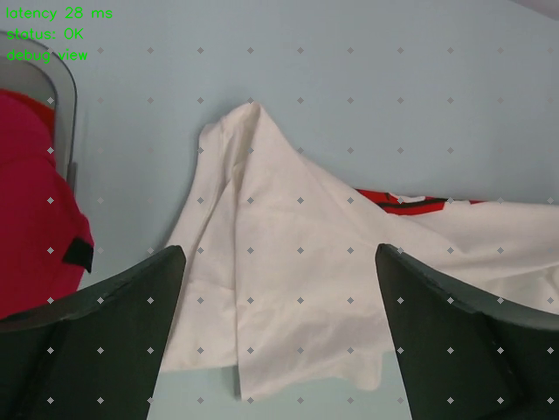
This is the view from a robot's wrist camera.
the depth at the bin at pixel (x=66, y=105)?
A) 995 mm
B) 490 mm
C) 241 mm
C) 241 mm
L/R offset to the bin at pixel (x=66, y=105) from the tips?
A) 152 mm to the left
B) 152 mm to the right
A) 152 mm to the left
